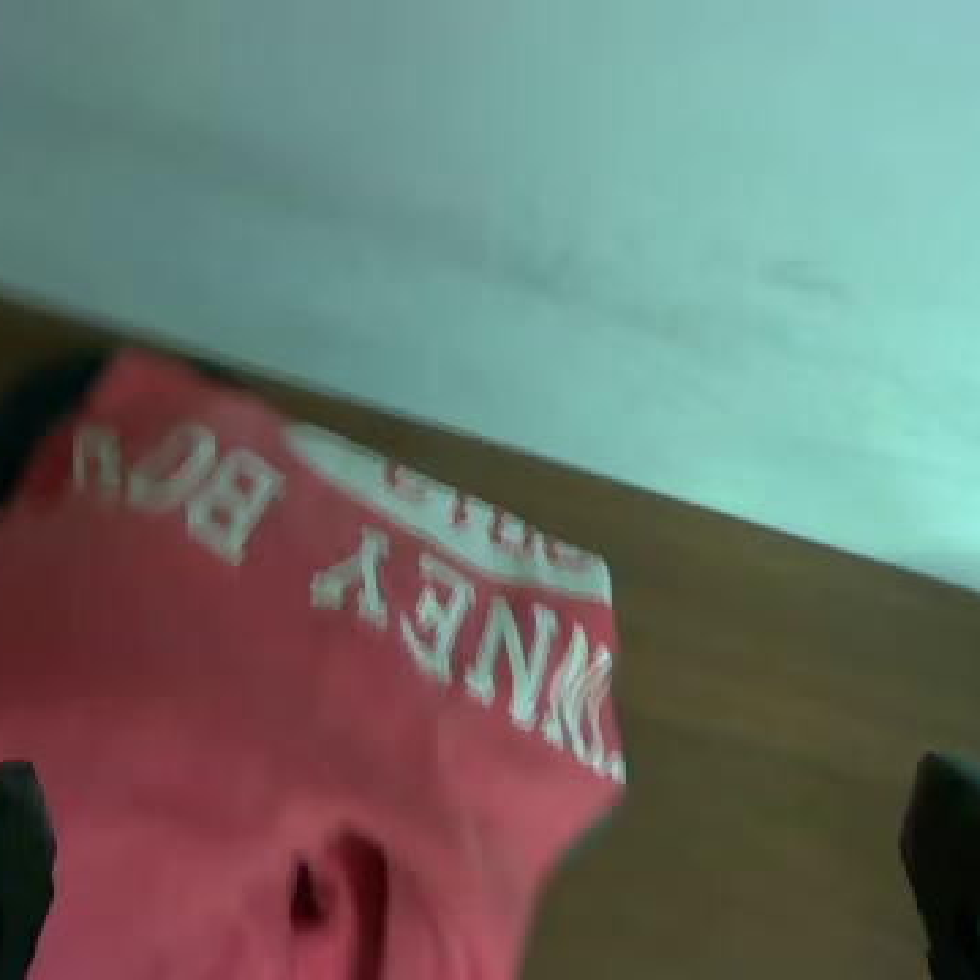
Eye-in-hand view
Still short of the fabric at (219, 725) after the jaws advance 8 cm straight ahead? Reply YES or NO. YES
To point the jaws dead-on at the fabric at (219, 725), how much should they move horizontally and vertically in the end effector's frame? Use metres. Aligning the claw with the fabric at (219, 725) in the gripper's own frame takes 0.075 m to the left and 0.098 m down.
